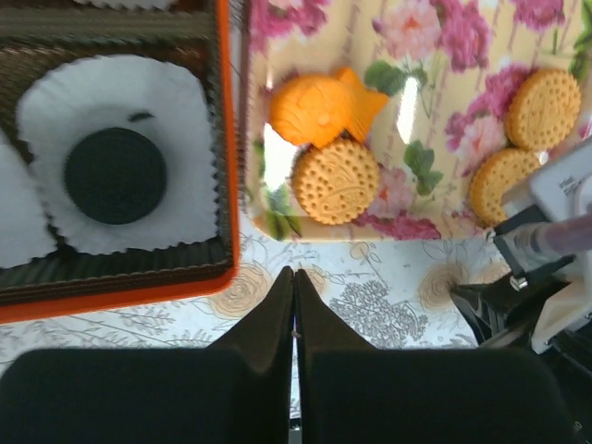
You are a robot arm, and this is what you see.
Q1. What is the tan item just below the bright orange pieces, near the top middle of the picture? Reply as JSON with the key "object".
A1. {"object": "biscuit"}

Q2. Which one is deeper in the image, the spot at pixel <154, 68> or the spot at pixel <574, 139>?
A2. The spot at pixel <574, 139>

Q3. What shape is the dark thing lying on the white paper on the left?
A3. Round, like a disc

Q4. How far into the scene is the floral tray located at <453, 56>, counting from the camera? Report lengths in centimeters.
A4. 21.6 centimeters

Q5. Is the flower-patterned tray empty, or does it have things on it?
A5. The flower-patterned tray has things on it.

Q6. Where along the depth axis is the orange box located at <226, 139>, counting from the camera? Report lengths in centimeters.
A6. 16.0 centimeters

